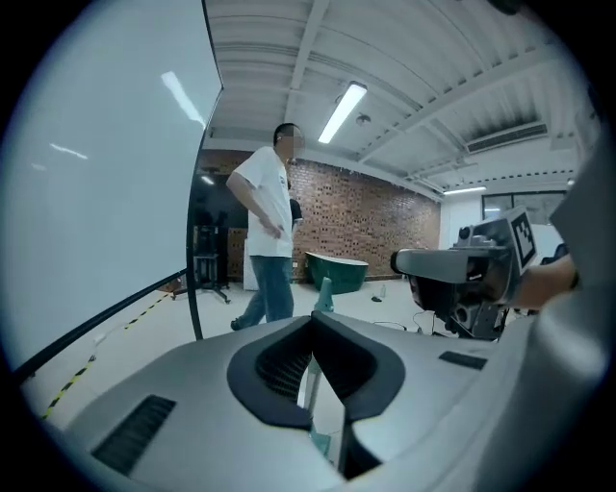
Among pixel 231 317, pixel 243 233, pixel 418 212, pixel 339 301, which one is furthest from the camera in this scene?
pixel 418 212

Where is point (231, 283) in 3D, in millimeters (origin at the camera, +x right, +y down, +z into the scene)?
(-1341, 710, 2258)

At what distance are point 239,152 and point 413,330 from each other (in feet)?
11.988

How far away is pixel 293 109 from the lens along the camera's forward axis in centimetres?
151.7

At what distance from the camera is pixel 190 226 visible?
46.4cm

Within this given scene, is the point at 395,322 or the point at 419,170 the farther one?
the point at 419,170

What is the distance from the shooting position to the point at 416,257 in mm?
120

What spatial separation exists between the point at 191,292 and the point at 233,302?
1.424m

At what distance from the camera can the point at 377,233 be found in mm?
3079

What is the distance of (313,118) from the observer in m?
1.872

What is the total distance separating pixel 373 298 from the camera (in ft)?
7.058

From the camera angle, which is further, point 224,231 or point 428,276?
point 224,231

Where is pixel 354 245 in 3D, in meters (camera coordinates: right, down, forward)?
(0.936, 0.058, 2.939)

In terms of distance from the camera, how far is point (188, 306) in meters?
1.351

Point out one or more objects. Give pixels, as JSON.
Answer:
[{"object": "teal handle", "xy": [325, 290]}]

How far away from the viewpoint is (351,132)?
2100 millimetres

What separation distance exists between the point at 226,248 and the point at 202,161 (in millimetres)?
1613

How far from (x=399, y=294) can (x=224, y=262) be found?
10.350ft
